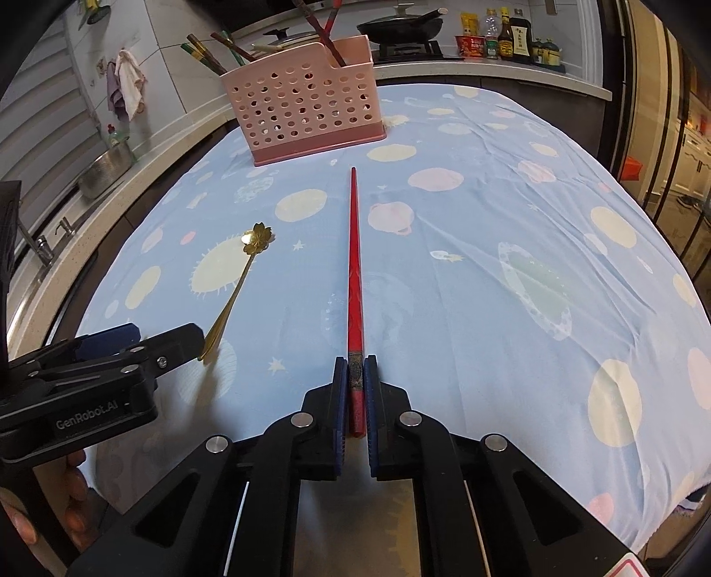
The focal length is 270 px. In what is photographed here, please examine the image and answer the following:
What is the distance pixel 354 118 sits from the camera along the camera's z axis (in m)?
0.29

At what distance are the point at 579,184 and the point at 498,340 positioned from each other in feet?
0.70

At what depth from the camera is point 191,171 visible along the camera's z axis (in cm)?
42.3

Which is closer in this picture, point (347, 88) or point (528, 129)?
point (347, 88)

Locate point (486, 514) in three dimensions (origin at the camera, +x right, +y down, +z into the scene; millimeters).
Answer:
(32, 54, 47)

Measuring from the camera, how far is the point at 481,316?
0.13m

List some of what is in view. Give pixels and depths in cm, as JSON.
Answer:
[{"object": "red chopstick", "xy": [354, 275], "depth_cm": 16.0}]

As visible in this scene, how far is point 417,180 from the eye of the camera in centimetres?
22.1

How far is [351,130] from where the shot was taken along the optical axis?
0.30m

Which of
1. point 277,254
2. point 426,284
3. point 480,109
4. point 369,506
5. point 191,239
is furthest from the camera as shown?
point 480,109

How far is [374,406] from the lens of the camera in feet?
0.27

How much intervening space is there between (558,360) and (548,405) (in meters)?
0.03

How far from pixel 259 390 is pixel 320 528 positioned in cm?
7.6

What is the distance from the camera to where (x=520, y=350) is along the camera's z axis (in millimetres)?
115

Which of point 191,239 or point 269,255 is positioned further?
point 191,239

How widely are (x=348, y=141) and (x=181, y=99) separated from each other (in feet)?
2.64

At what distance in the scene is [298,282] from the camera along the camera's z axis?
17.2cm

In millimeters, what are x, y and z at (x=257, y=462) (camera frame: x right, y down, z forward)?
(-24, 40, 55)
